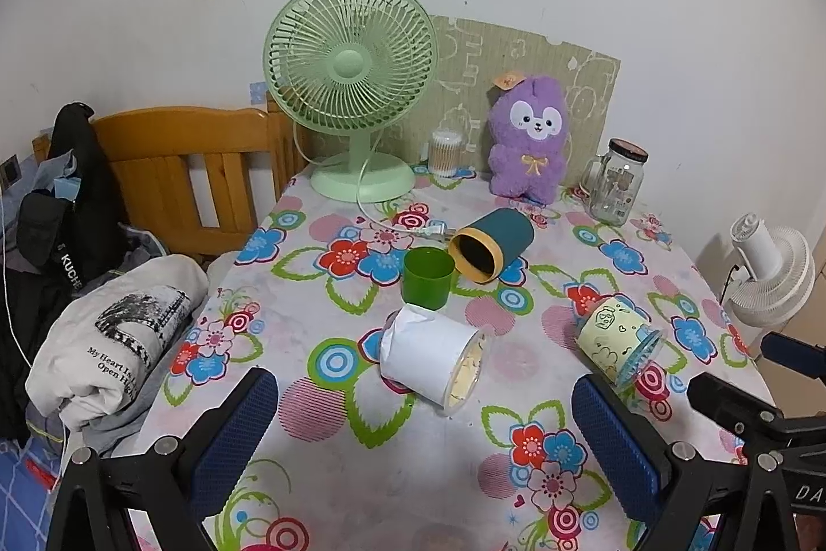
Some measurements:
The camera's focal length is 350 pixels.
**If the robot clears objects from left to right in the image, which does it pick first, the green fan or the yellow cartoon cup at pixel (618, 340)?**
The green fan.

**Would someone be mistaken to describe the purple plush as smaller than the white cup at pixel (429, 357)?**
Yes.

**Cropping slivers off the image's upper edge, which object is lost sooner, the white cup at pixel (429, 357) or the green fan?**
The green fan.

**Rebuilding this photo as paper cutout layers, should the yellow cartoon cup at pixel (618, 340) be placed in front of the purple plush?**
Yes.

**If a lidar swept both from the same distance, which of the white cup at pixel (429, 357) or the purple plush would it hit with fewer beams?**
The white cup.

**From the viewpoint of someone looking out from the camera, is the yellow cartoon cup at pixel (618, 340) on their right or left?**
Right.

